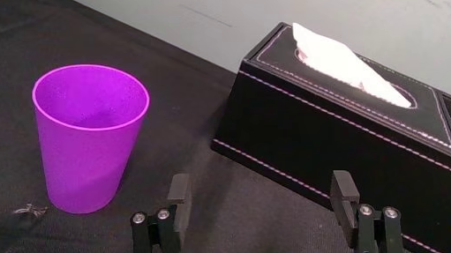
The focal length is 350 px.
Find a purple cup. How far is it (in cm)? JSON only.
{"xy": [90, 137], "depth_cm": 18.0}
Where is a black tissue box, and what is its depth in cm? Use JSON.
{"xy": [350, 133], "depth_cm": 26.0}
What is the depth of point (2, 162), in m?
0.24
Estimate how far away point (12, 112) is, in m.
0.28
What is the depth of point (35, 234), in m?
0.20
